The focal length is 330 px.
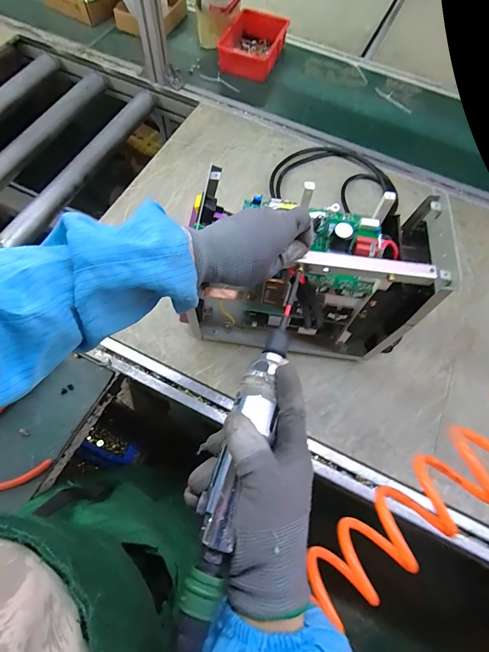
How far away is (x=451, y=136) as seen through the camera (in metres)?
0.805

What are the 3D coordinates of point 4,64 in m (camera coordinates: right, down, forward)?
(-0.634, -0.689, 0.880)

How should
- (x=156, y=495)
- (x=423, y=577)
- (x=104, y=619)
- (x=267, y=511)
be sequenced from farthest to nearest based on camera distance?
(x=423, y=577), (x=156, y=495), (x=104, y=619), (x=267, y=511)

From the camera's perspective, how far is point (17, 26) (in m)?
0.908

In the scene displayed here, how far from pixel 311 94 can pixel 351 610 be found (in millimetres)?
1516

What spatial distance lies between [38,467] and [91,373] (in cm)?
14.1

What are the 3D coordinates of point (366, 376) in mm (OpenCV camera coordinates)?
(201, 83, 547)

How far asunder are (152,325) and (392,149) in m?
0.692

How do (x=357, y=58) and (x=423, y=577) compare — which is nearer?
(x=357, y=58)

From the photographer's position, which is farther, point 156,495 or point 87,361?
point 156,495

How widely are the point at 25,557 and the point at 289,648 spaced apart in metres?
0.169

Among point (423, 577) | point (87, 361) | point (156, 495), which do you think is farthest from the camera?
point (423, 577)

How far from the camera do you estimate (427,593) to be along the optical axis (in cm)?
98.9

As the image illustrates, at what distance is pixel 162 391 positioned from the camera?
0.524 m

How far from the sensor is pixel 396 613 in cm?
101.7

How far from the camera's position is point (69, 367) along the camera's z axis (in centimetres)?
51.5

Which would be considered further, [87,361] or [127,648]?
[87,361]

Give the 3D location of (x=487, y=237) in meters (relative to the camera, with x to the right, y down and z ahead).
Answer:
(0.493, -0.181, 0.677)

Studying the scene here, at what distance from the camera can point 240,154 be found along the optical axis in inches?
29.05

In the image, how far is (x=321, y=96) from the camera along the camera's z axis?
2.717 ft

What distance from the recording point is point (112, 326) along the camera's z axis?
28.8 centimetres

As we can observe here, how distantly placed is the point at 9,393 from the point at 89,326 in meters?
0.074

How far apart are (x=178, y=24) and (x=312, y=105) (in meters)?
0.487
